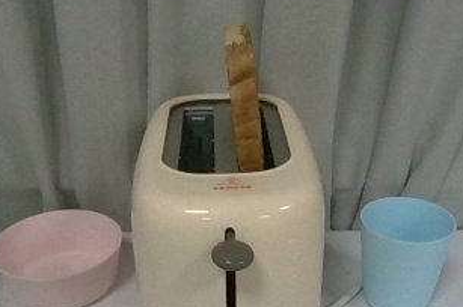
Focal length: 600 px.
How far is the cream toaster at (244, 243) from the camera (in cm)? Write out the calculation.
Real span: about 12.1 cm
Edges: (134, 243), (323, 243)
Span in the image = 323 - 134 = 189 px
Depth = focal length * real span / span in the image = 600 * 12.1 / 189 = 38.4 cm
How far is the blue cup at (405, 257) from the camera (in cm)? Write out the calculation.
Real span: about 6.6 cm
Edges: (362, 257), (447, 257)
Span in the image = 447 - 362 = 85 px
Depth = focal length * real span / span in the image = 600 * 6.6 / 85 = 46.6 cm
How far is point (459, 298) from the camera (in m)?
0.531
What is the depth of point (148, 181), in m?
0.388
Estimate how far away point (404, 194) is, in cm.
59.0
